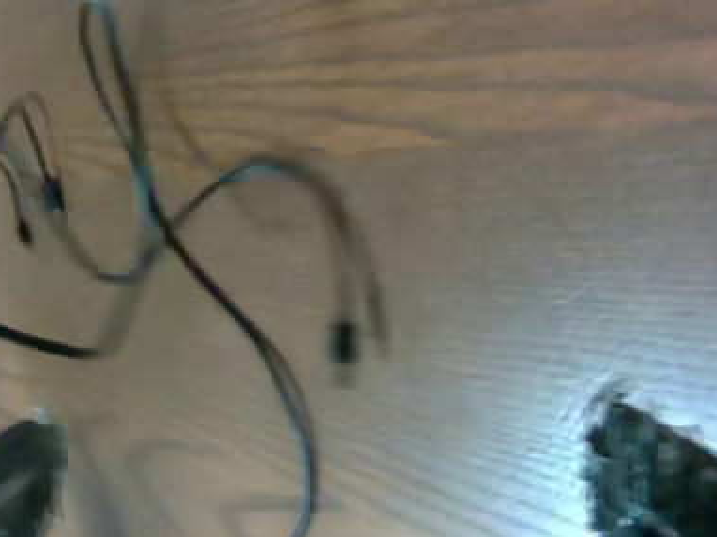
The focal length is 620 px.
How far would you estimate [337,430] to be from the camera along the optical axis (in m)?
0.319

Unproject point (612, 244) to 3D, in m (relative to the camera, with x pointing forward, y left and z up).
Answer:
(0.225, -0.089, 0.009)

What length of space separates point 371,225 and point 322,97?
70mm

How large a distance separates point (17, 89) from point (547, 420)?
1.727 feet

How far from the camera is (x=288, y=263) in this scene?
32.9 centimetres

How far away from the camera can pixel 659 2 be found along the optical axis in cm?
20.8

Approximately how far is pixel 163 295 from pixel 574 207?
0.912ft

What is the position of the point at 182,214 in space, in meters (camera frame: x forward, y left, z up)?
(0.385, 0.113, 0.035)

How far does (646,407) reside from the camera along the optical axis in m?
0.224

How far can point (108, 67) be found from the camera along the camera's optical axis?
42.7 cm

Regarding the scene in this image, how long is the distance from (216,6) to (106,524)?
0.410 metres

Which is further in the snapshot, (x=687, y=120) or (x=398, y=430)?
(x=398, y=430)

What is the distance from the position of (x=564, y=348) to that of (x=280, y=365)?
0.158m

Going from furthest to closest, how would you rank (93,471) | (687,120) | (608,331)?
(93,471), (608,331), (687,120)

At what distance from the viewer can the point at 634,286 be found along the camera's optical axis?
8.76 inches

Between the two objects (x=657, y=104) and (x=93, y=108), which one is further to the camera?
(x=93, y=108)

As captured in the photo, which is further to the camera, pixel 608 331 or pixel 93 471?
pixel 93 471

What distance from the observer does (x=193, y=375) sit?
1.292 ft

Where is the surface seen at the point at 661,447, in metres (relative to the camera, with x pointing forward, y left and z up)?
(0.084, -0.039, -0.023)

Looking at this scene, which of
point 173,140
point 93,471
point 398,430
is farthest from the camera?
point 93,471

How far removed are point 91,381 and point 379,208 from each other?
0.324 m

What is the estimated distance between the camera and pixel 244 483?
14.61 inches

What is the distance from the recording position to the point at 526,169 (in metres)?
0.242
